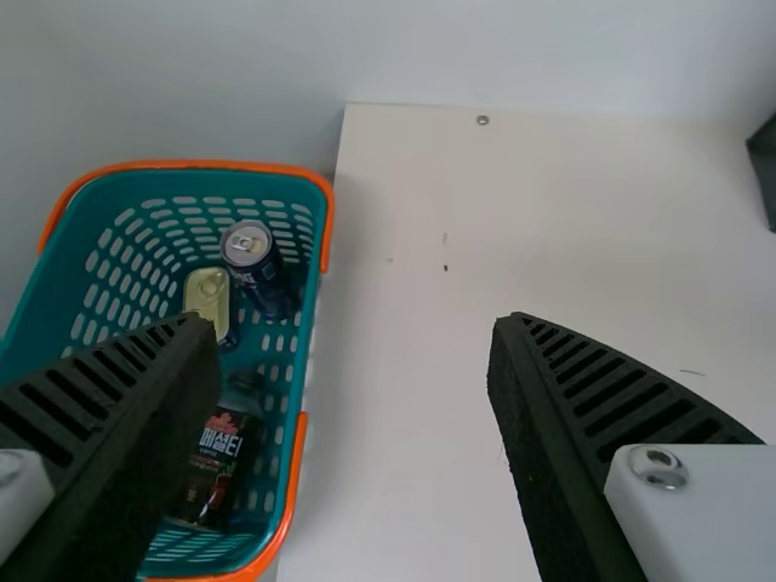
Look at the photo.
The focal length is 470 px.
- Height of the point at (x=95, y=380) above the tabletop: 14 in
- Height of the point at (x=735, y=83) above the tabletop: 2 in
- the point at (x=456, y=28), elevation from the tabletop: 4 in
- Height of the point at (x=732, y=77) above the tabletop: 2 in
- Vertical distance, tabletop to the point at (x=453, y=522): 0 in
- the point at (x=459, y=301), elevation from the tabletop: 0 in
